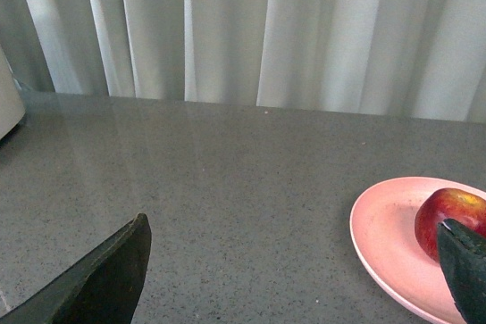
Should the hand be moved left or right to match up with the plate located at column 381, row 218? Answer: Right for the plate located at column 381, row 218.
Is the apple located at column 453, row 203 to your left, gripper-wise? Write 1 for yes and 0 for no. Answer: 0
